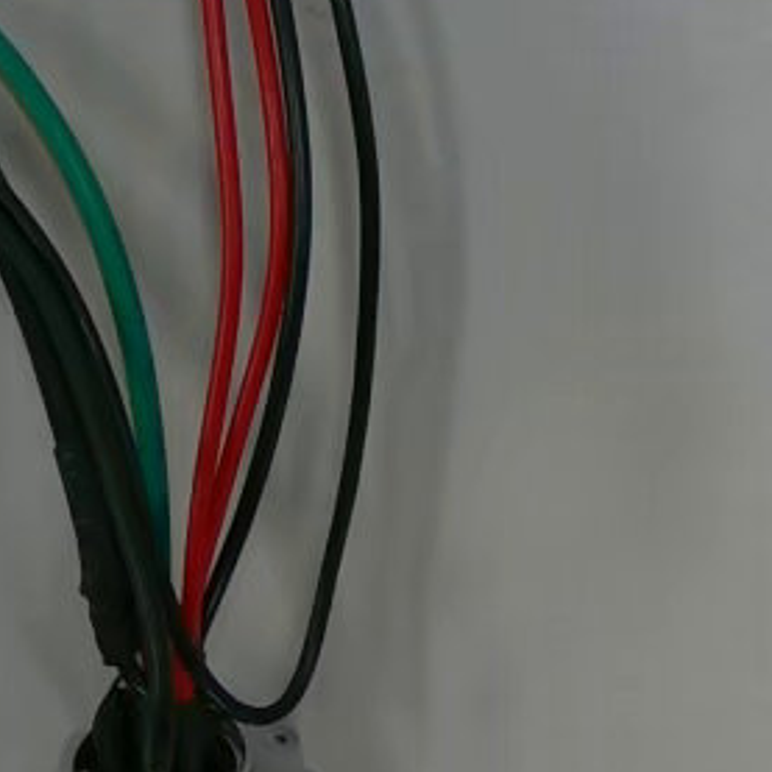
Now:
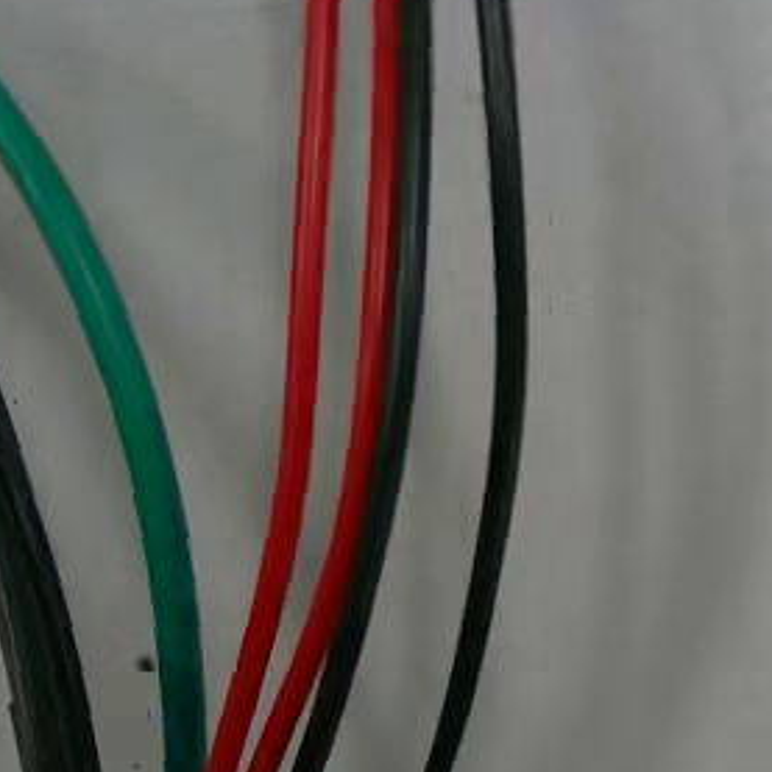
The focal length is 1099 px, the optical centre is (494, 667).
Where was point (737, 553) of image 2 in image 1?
[550, 392]
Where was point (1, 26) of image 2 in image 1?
out of view
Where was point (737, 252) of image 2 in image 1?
[544, 150]
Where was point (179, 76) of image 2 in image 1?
out of view
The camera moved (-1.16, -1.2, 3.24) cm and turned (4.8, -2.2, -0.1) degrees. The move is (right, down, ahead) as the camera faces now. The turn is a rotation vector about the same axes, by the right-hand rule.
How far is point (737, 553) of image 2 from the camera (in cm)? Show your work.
Match in image 1: (550, 392)
Lens distortion: small
With the camera's turn undone = (550, 392) rotated by (-4.8, 2.2, 0.1) degrees = (592, 488)
Parallax in x = 592 - 737 = -145 px
Pixels from centre = 592 - 494 = 98 px
Depth = (focal length · move right - pixels from centre · move ahead) / parallax = (1099 · (-1.16) - 98 · 3.24) / (-145) = (-1274.84 - 317.52) / (-145) = -1592.36 / (-145) = 11.0 cm
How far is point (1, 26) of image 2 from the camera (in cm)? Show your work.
Match in image 1: out of view, so can't triangulate
Depth ≈ 10.3 cm
